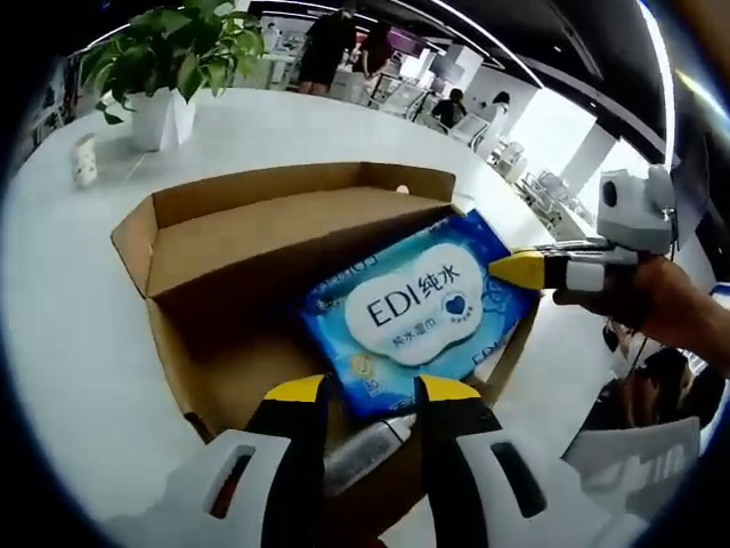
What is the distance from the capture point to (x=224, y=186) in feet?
0.688

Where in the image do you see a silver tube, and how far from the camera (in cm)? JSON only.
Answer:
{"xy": [365, 437], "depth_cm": 13.7}

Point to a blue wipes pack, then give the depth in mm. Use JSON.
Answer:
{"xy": [416, 311], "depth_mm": 165}

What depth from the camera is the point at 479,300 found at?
0.170 m

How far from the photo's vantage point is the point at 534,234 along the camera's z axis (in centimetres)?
61.5

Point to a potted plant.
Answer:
[171,57]

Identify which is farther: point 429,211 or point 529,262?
point 429,211

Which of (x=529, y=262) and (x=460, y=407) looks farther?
(x=529, y=262)

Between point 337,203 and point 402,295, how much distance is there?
4.84 inches

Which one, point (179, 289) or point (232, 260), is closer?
point (179, 289)

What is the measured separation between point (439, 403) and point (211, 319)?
0.475 feet

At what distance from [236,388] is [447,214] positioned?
27.0 centimetres

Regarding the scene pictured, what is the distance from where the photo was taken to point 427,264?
178 mm

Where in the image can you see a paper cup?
[82, 160]

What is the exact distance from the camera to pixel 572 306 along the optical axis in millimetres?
449

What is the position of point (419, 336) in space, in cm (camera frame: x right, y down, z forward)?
(3.1, 4.4, 15.9)

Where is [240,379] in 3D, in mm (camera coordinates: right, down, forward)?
(-101, 81, 148)

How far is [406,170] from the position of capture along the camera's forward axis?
0.989 feet

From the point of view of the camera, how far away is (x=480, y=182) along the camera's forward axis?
69.6 centimetres

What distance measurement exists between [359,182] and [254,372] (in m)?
0.291

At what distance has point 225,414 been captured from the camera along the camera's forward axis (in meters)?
0.117

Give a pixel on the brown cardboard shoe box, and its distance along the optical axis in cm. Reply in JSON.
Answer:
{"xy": [245, 246], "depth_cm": 13.8}
